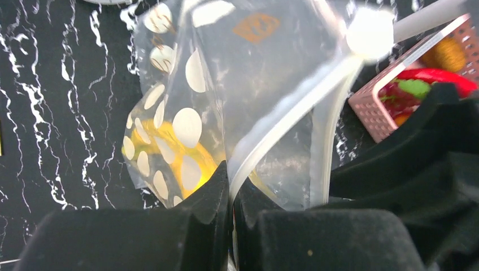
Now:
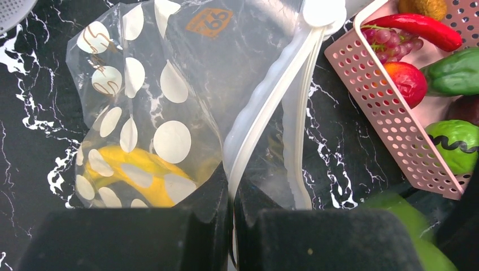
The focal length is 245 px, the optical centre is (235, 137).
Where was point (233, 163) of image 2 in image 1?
moved
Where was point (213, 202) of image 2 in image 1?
on the gripper
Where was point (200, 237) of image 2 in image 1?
on the gripper
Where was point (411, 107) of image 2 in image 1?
hidden
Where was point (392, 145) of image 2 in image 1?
hidden
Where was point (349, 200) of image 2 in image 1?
hidden
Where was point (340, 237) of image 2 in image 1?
on the gripper
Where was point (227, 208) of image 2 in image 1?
on the gripper
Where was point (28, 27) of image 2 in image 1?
out of view
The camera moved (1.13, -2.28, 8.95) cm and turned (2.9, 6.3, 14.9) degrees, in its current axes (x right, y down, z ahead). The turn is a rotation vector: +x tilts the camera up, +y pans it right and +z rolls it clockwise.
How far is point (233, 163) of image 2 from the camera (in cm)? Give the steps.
In image 1: it moved, so can't triangulate
Estimated depth ≈ 11.0 cm
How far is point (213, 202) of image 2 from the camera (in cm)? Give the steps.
In image 1: it moves with the camera, so can't triangulate
Estimated depth ≈ 8.4 cm
